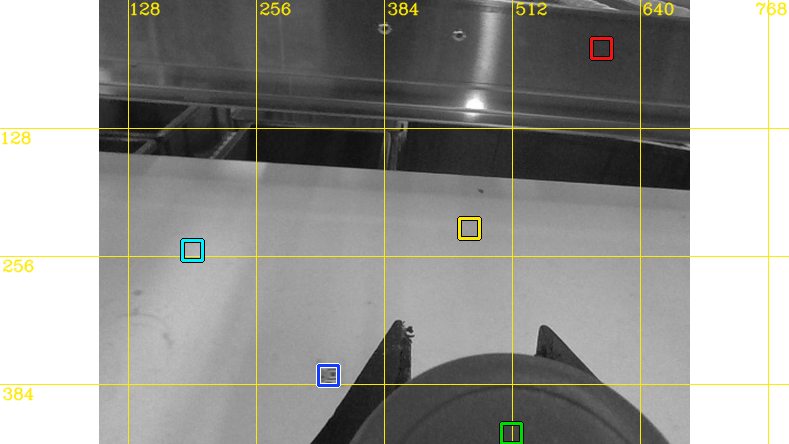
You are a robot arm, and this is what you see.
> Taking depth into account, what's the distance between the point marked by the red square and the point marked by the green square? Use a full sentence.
The real-world distance between the point marked by the red square and the point marked by the green square is approximately 36.3cm.
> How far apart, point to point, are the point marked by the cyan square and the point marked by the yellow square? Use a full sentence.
The vector from the point marked by the cyan square to the point marked by the yellow square has a length of 23.2cm.
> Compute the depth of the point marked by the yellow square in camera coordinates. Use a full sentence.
The z-distance from the camera to the point marked by the yellow square is 41.6cm.
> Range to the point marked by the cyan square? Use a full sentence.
Seen from the camera, the point marked by the cyan square lies at a depth of 38.4cm.
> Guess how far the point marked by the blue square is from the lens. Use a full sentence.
Measured from the camera, the point marked by the blue square is 30.1cm away.
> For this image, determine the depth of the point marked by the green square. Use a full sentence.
Measured from the camera, the point marked by the green square is 6.3cm away.
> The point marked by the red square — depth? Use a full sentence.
The distance between the lens and the point marked by the red square is 35.2cm.
